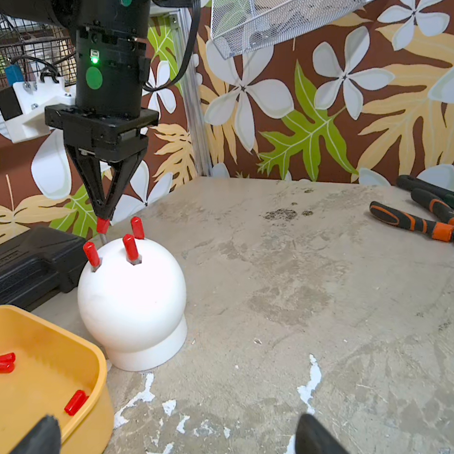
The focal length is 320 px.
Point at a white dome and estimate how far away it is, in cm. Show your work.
Position in the image: (131, 307)
Edges: (104, 245), (168, 359)
Size in pixels = √((168 - 104)² + (359 - 245)²) = 131 px
Real size ≈ 13.0 cm
Distance from the camera = focal length · real size / size in pixels = 320 · 13.0 / 131 = 31.8 cm
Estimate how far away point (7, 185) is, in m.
0.602
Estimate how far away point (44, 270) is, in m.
0.504
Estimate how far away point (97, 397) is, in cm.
24.7
